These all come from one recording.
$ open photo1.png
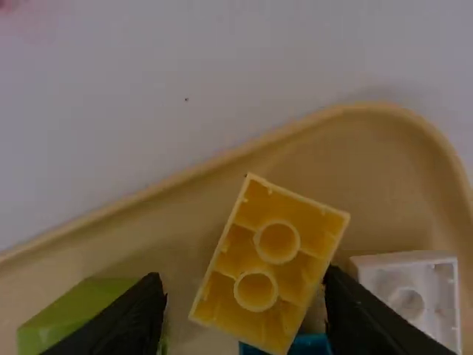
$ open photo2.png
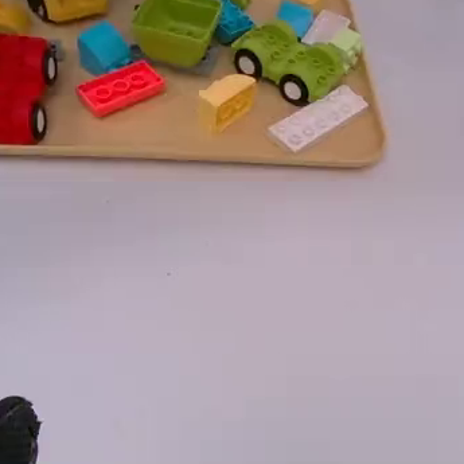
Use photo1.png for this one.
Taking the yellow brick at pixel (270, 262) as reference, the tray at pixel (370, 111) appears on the right side in the photo.
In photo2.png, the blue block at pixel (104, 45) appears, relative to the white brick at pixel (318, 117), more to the left.
